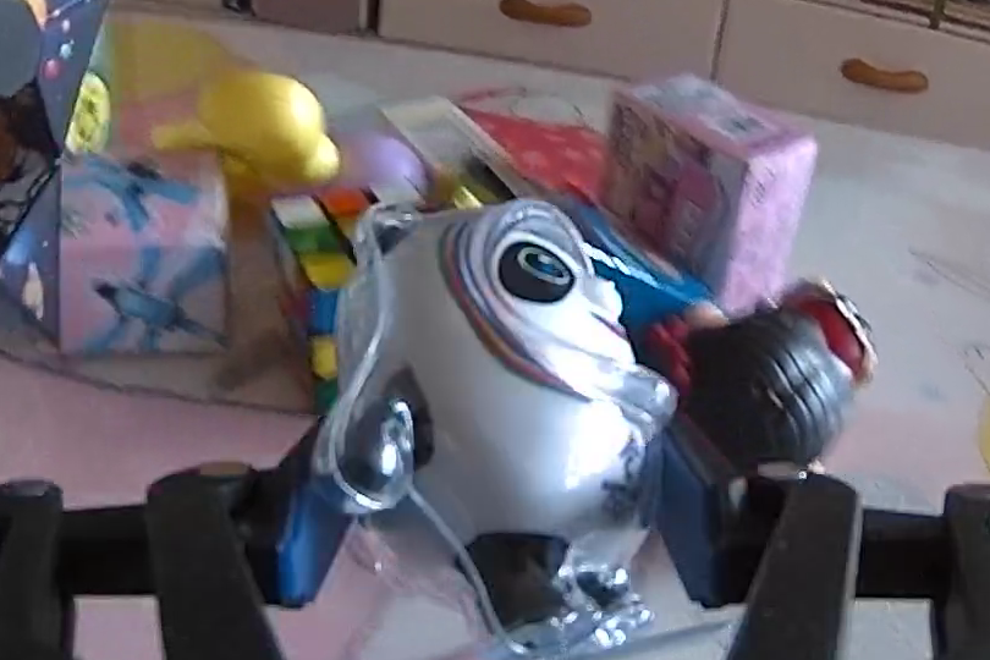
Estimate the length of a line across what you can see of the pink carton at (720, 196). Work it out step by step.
Actual size ≈ 8.0 cm
Opposite edges: (609, 138), (794, 235)
Size in pixels = √((794 − 609)² + (235 − 138)²) = 209 px
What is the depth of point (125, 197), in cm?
27.6
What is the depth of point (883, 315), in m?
0.341
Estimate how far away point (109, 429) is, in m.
0.251
